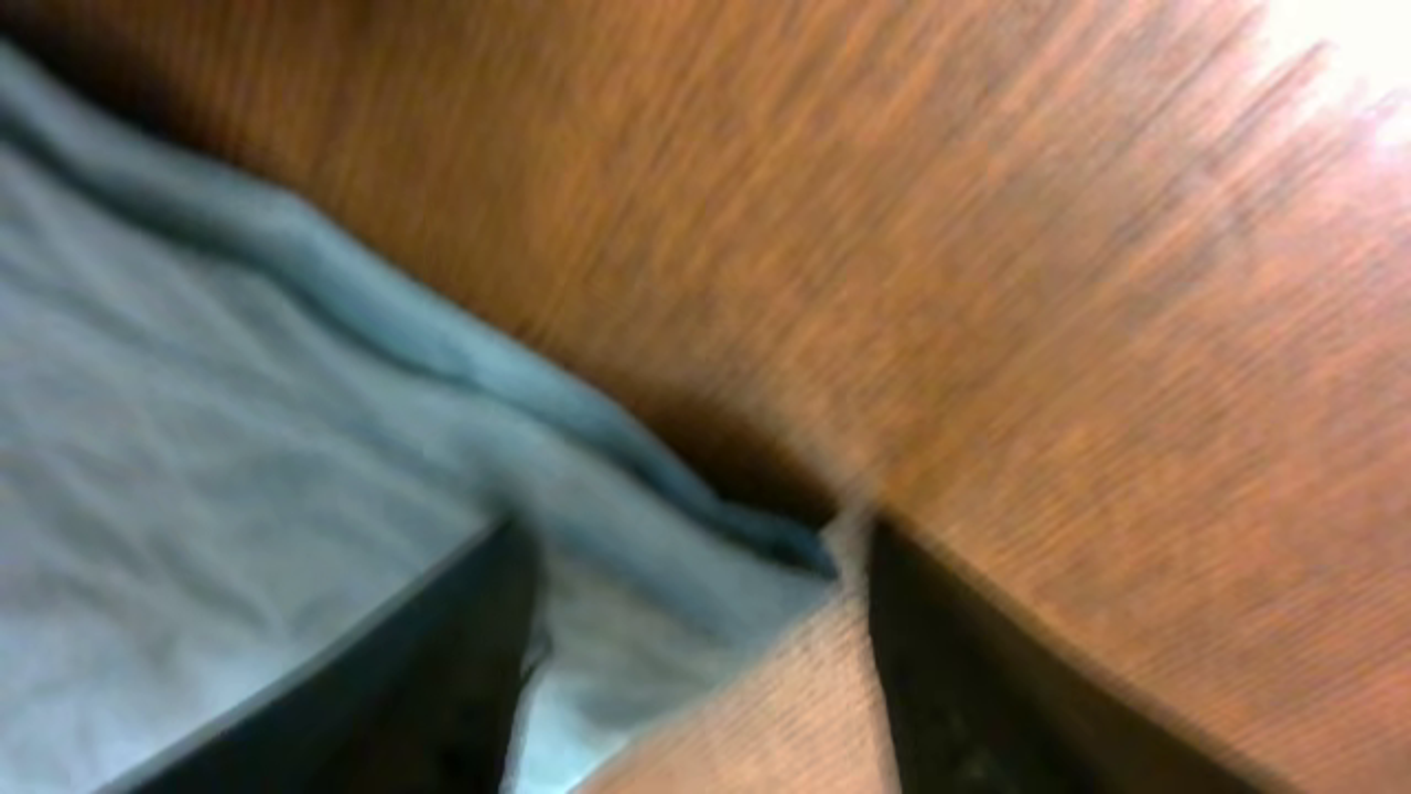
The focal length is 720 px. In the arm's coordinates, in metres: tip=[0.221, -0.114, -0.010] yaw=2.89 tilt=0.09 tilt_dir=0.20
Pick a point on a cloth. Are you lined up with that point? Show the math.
Cloth: at (281, 428)
Spot straight below the gripper: (700, 632)
Offset right in the image ≈ -0.050 m
Offset up in the image ≈ 0.031 m
Image right, in the arm's axes = (cos(yaw), sin(yaw)) = (cos(2.89), sin(2.89)) = (-0.969, 0.249)
Image up, in the arm's axes = (-sin(yaw), cos(yaw)) = (-0.249, -0.969)
Move = offset right * image right + offset up * image up = -0.050 * (-0.969, 0.249) + 0.031 * (-0.249, -0.969) = (0.041, -0.042) m
Goal = tip + move = (0.221, -0.114) + (0.041, -0.042) = (0.262, -0.156) m
Distance to move = sqrt(0.041^2 + (-0.042)^2) = 0.059 m
Lined up (within 0.02 m)? 0.059 >= 0.02, so no
